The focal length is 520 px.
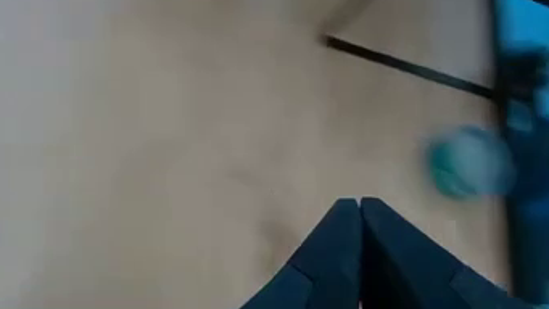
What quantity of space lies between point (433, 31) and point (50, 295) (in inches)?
16.53

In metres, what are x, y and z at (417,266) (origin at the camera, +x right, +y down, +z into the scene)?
(0.020, 0.016, 0.073)

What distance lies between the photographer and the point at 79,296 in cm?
33.0

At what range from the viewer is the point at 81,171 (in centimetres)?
35.2

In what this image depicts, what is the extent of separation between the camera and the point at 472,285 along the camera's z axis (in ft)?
0.221

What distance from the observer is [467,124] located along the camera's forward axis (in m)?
0.506

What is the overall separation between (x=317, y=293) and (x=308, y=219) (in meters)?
0.343

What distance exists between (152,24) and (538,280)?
0.401 metres

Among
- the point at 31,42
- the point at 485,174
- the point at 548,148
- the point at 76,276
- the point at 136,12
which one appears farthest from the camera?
the point at 548,148

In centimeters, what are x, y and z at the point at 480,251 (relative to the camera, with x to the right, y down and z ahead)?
(18.7, 8.8, 46.4)

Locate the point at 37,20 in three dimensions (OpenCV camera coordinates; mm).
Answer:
(-165, -95, 370)

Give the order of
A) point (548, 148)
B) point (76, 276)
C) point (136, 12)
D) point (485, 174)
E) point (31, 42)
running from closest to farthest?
point (76, 276), point (31, 42), point (136, 12), point (485, 174), point (548, 148)

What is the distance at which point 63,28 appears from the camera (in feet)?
1.234

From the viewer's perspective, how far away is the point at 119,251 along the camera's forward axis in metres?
0.347

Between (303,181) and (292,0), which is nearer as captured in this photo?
(303,181)

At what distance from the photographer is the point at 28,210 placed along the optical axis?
1.092 feet

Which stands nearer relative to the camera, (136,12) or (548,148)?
(136,12)

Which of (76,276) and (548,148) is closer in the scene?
(76,276)

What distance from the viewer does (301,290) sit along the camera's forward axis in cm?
6.7

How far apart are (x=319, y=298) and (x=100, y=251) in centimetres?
30.4

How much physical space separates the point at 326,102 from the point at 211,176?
0.408 ft

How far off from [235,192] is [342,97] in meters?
0.135

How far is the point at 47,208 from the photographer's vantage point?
13.30 inches
